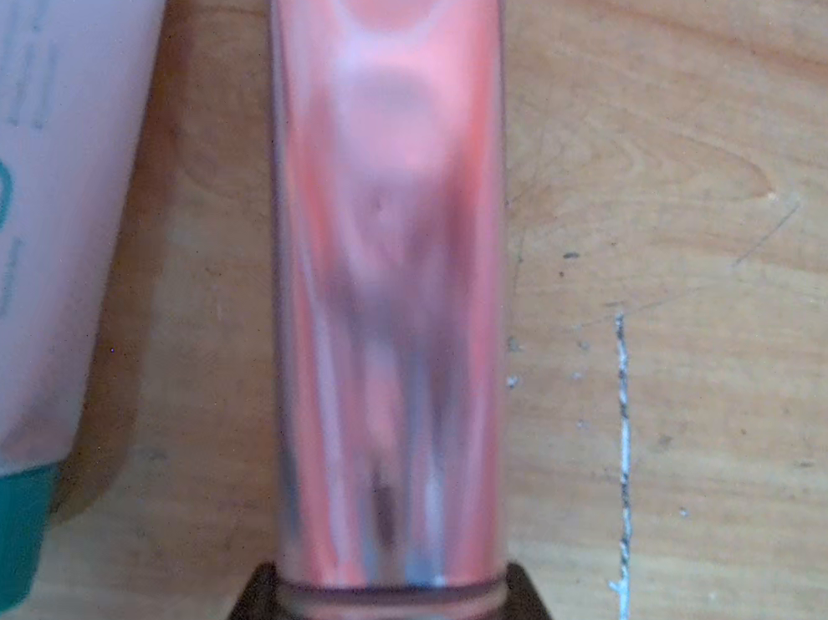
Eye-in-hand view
To push the white-to-pink toothpaste tube seen at 12,94 out of the shot without it ever being centred, should the camera turn right or left?
Right
Relative to the white-to-pink toothpaste tube seen at 12,94, is the camera's pointing error a rightward one?
Yes
If the photo were flipped upside down, which of the pink foil toothpaste tube seen at 425,481 or the white-to-pink toothpaste tube seen at 12,94 would end up nearer the top edge?
The pink foil toothpaste tube
